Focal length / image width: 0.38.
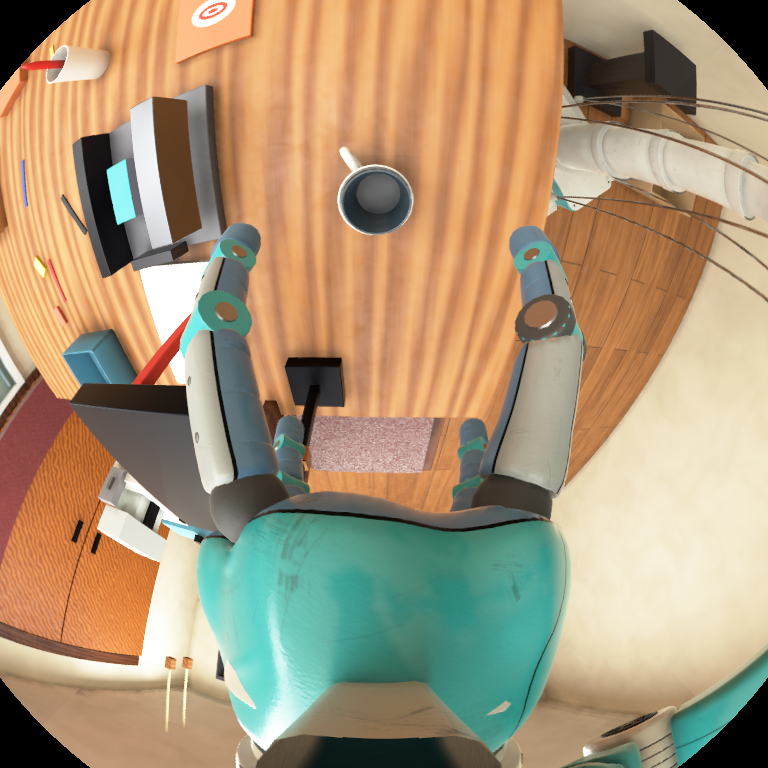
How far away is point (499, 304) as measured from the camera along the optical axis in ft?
1.557

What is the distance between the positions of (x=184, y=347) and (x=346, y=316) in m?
0.452

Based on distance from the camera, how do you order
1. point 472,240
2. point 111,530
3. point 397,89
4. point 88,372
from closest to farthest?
1. point 397,89
2. point 472,240
3. point 88,372
4. point 111,530

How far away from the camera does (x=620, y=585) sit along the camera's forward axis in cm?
150.3

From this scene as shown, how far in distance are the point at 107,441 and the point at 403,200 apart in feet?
1.419

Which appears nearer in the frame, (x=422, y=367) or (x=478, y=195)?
(x=478, y=195)

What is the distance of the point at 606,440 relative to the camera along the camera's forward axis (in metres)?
2.138

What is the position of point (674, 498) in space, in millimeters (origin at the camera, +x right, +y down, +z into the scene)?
(2086, 822, 1224)

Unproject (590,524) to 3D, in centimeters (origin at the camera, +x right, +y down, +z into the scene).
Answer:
(206.9, 140.8, 216.8)

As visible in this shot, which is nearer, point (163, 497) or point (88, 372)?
point (163, 497)

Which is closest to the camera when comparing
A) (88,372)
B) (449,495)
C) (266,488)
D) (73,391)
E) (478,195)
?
(266,488)

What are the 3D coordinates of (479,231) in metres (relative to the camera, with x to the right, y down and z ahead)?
(0.146, -0.234, 0.388)

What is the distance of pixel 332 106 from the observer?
261 mm

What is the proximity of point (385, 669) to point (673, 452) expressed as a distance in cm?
250.2

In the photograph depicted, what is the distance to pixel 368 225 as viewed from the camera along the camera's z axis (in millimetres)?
308

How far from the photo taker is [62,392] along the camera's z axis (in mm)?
640

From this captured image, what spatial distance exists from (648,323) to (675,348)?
41.9 cm

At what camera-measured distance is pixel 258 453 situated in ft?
0.157

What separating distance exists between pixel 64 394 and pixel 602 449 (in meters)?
3.722

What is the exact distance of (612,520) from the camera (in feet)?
6.122

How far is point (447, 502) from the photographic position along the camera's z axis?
9.189 feet

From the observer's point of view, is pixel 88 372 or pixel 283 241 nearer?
pixel 283 241

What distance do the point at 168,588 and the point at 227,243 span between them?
407.9cm
